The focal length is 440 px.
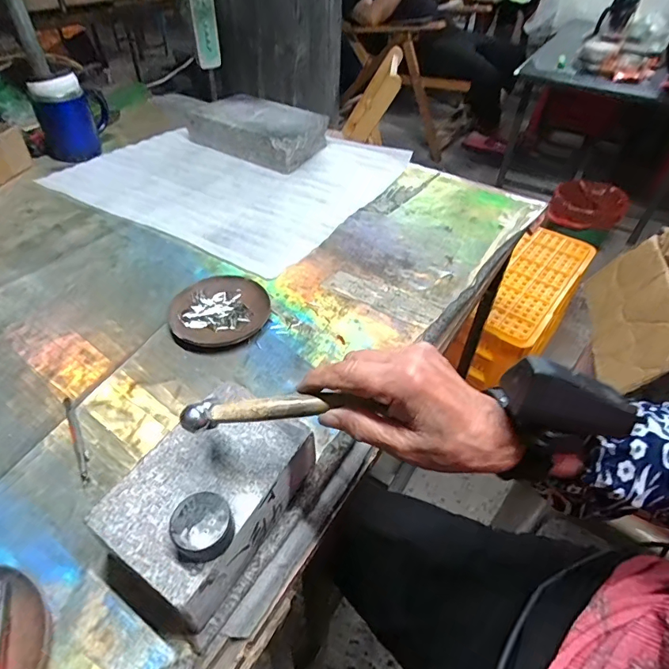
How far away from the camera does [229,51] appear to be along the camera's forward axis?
5.129 ft

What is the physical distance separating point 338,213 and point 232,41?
48.13 inches

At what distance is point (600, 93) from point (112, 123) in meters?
1.406

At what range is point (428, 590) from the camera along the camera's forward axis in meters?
0.413

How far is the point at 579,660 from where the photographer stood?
0.290m

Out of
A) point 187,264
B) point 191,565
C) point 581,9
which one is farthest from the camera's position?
point 581,9

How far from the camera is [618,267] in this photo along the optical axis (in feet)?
1.852

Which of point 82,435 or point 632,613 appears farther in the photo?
point 82,435

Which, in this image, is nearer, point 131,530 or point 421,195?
point 131,530

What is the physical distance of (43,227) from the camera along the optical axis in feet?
2.134

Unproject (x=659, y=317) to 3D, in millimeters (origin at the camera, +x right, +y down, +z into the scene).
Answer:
(349, -19, 475)

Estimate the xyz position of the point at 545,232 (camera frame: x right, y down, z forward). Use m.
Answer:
(0.583, -0.283, 1.224)

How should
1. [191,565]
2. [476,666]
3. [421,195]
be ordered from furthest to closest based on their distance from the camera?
1. [421,195]
2. [476,666]
3. [191,565]

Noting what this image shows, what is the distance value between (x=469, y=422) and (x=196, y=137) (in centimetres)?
80.2

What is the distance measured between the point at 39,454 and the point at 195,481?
183mm

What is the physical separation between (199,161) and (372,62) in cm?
165.3

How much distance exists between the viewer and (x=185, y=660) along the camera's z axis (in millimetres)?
286

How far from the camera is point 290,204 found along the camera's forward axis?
71.1 cm

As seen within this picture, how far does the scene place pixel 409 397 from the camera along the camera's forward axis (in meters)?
0.251

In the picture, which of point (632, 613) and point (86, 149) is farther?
point (86, 149)

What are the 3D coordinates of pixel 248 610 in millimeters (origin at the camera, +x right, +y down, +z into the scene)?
(-62, 198, 317)

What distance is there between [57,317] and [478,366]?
34.30 inches

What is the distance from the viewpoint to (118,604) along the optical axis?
12.48 inches
